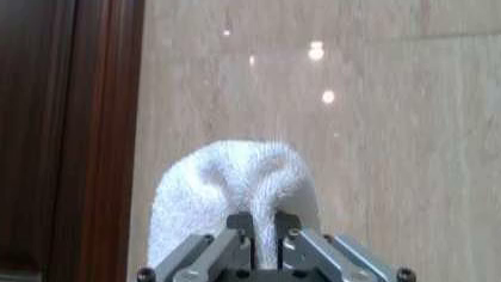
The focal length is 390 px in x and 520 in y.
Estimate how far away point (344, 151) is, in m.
0.372
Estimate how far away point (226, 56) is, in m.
0.424
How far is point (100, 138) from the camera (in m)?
0.432
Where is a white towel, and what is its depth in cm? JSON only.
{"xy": [260, 178], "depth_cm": 20.4}
